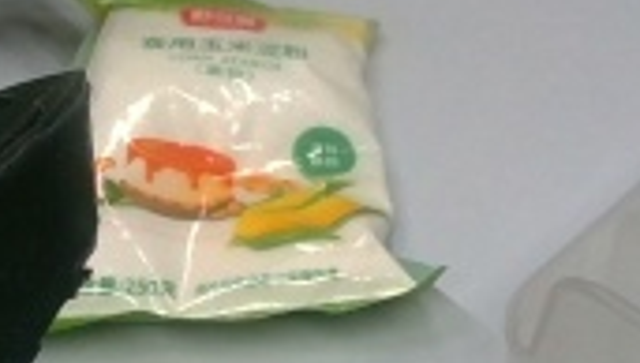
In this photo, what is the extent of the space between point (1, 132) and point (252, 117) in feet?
0.804

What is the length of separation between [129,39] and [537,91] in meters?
0.196

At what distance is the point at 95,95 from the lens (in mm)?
322

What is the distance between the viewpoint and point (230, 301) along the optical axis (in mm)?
263

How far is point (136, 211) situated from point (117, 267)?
2.2 centimetres

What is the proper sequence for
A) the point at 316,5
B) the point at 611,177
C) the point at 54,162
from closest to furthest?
the point at 54,162 < the point at 611,177 < the point at 316,5

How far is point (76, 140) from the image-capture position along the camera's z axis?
3.38 inches

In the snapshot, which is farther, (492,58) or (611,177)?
(492,58)

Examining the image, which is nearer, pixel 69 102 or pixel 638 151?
pixel 69 102

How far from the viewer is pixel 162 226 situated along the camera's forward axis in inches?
11.16

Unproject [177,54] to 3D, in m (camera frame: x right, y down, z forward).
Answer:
(-0.059, -0.053, 0.336)

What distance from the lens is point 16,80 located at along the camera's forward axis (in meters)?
0.384

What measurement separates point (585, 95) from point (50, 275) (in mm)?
354

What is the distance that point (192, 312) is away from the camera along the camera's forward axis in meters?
0.262

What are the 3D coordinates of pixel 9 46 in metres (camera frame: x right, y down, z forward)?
(-0.156, -0.068, 0.408)

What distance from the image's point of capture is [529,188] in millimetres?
337

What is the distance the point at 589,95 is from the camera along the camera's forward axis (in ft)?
1.297

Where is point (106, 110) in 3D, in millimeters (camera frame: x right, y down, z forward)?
(-81, -28, 311)

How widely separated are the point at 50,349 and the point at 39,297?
0.647 feet

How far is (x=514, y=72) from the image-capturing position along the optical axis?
1.336ft

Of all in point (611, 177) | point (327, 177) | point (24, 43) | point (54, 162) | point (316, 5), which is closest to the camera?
point (54, 162)

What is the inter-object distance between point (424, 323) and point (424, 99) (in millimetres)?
138
